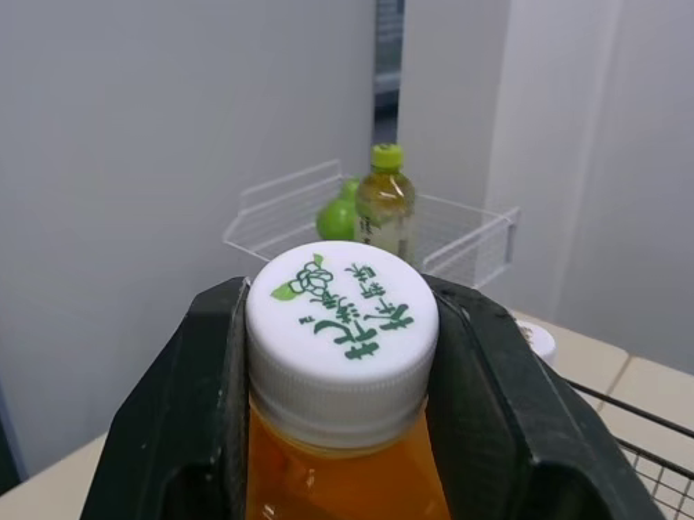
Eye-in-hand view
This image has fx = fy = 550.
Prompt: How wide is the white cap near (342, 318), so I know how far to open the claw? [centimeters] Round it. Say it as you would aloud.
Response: Three centimetres.

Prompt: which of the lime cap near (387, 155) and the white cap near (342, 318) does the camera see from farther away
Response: The lime cap.

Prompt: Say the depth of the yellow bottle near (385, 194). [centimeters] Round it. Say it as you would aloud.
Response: Fifty-four centimetres.

